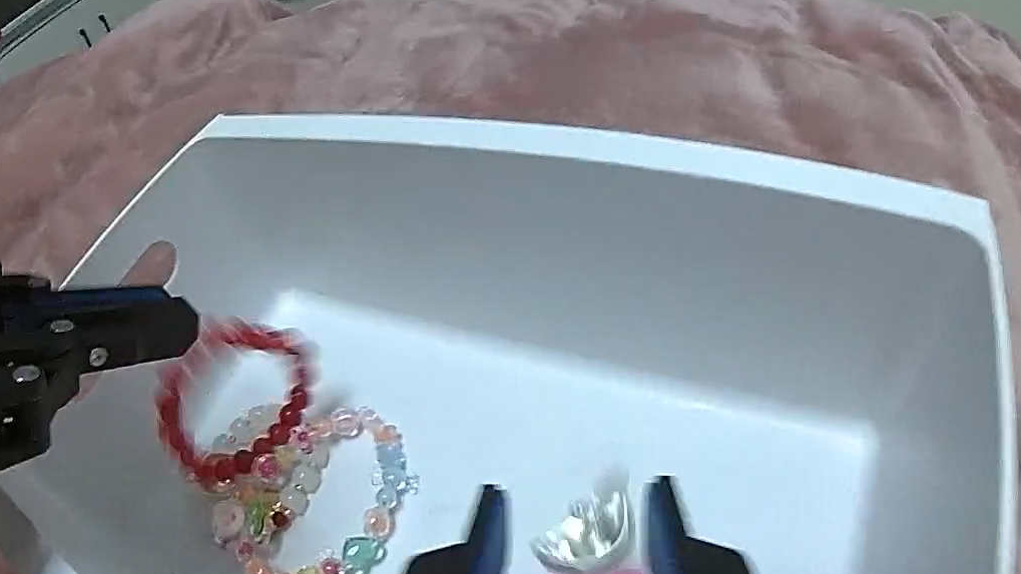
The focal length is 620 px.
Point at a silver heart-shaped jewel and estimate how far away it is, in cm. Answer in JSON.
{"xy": [592, 535], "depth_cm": 19.8}
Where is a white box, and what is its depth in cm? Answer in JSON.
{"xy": [559, 305], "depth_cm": 21.5}
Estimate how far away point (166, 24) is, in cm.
46.8
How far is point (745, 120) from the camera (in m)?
0.298
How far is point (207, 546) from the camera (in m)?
0.206
